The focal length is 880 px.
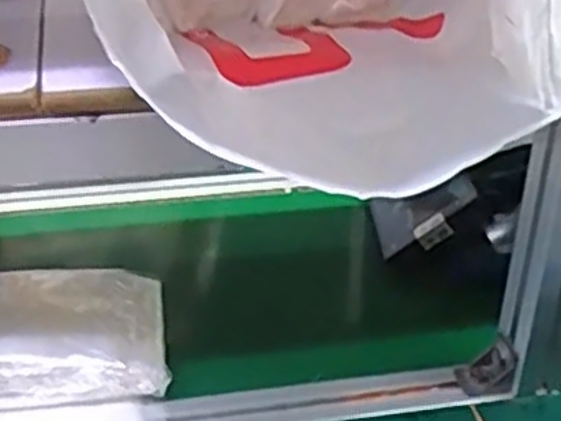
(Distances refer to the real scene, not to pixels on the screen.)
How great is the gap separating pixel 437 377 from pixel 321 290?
1.231 feet

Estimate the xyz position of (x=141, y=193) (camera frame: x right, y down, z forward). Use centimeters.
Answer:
(-14.6, -1.7, 90.8)

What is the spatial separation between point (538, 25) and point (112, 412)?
365 mm

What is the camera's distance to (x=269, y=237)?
37.76 inches

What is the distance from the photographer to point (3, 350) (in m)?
0.585

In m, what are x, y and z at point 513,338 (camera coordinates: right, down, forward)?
(0.162, 0.090, 0.614)

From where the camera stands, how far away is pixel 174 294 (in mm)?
1386

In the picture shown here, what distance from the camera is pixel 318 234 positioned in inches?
37.72

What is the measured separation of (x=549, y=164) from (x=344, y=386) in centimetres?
21.0

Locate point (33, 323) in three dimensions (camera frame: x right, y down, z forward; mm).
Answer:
(-176, 80, 612)

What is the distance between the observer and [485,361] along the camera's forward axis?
0.644 m

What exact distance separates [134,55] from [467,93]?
0.182m

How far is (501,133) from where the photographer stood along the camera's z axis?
16.87 inches

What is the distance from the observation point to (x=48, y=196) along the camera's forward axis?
0.908 metres

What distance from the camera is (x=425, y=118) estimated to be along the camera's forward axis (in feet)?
1.533

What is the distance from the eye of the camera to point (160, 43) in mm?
397
